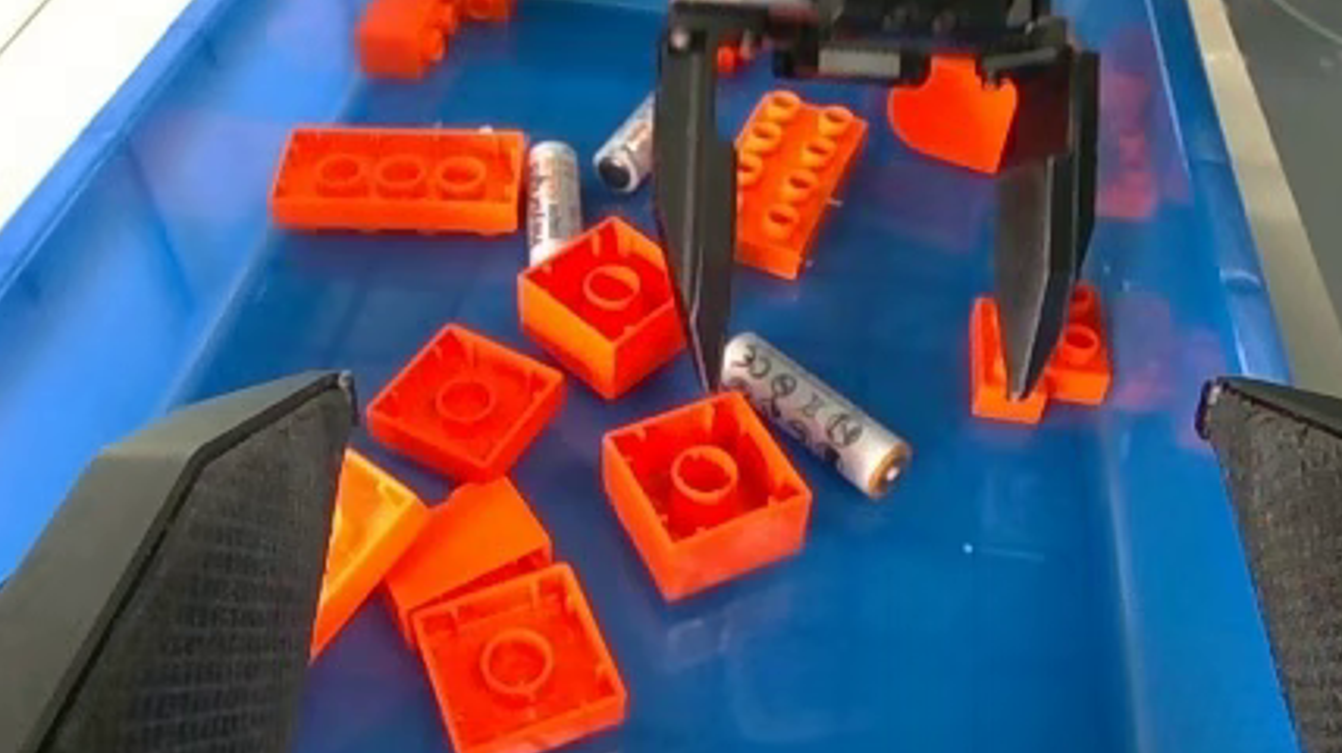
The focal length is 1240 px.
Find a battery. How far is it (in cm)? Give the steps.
Pixel: (816, 415)
Opposite edges: (725, 347), (898, 477)
Span in the image = sqrt((898 - 725)^2 + (477 - 347)^2) = 216 px
True span: about 4.6 cm
Distance from the camera = focal length * true span / span in the image = 1240 * 4.6 / 216 = 26.4 cm
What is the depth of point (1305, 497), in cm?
8.9
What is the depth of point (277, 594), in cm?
8.4
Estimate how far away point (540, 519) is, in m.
0.250
